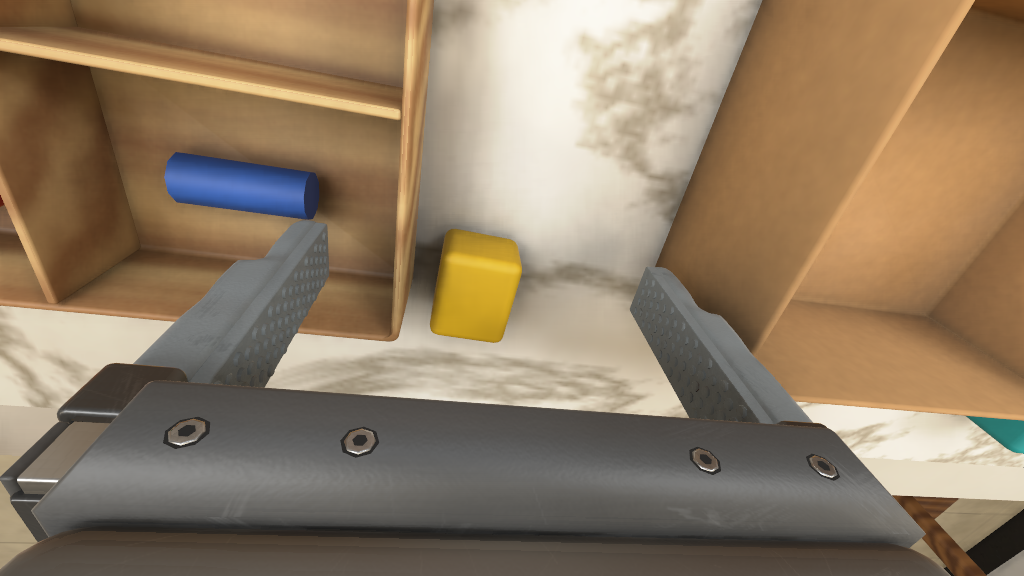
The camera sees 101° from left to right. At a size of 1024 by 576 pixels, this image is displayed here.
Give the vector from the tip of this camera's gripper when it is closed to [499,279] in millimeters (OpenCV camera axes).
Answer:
(2, 3, 13)

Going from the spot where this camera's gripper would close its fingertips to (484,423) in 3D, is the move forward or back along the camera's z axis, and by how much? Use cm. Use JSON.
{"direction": "back", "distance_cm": 9.0}

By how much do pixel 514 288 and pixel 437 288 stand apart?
0.100 ft

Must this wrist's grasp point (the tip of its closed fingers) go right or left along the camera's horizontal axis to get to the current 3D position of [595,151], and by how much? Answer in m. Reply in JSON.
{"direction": "right", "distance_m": 0.041}

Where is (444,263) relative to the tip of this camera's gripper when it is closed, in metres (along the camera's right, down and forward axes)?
(-0.019, -0.003, 0.009)

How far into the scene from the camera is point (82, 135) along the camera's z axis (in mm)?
140

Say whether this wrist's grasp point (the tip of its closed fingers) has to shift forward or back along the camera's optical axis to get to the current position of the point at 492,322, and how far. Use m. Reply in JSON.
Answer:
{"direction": "forward", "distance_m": 0.024}

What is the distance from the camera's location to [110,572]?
0.039 metres

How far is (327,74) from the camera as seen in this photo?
0.144m

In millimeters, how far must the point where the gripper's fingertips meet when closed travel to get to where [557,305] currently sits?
65

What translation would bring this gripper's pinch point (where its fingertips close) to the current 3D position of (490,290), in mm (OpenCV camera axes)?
(-1, 7, 16)

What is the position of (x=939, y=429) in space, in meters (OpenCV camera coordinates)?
(0.287, 0.095, 0.286)

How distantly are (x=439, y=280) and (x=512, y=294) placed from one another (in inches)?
1.16

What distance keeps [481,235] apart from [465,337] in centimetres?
4.4

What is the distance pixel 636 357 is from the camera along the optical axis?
0.757 feet

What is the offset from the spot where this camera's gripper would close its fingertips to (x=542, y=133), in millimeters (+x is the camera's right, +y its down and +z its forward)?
(19, -54, 13)

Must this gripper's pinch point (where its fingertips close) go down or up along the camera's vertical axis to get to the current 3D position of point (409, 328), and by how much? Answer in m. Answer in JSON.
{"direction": "down", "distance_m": 0.026}

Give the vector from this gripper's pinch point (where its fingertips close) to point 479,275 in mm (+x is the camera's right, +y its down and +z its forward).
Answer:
(-5, 2, 12)

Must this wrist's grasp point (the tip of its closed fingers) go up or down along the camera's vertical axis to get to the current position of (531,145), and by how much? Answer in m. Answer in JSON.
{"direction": "up", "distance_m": 0.050}

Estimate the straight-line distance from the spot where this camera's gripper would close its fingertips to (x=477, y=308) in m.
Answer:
0.026
